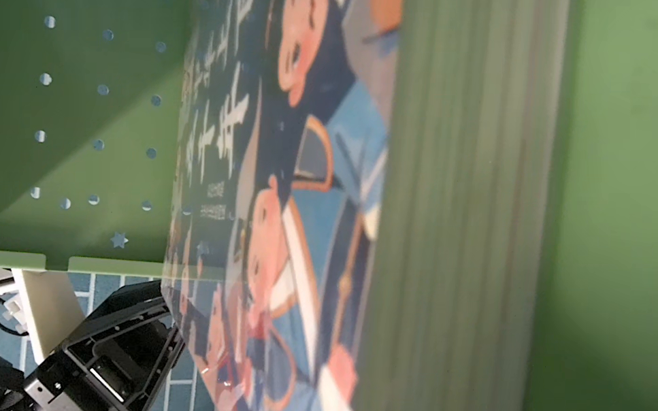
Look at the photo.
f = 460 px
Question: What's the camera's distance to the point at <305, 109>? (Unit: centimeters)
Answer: The point at <305, 109> sits about 8 centimeters away.

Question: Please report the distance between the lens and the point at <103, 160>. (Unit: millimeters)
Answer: Around 262 millimeters.

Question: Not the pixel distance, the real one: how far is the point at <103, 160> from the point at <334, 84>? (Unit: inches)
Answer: The distance is about 9 inches.

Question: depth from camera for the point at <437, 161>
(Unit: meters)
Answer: Roughly 0.06 meters.

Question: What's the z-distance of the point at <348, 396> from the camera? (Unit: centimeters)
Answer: Somewhere near 6 centimeters.

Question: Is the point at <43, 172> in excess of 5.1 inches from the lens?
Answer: Yes

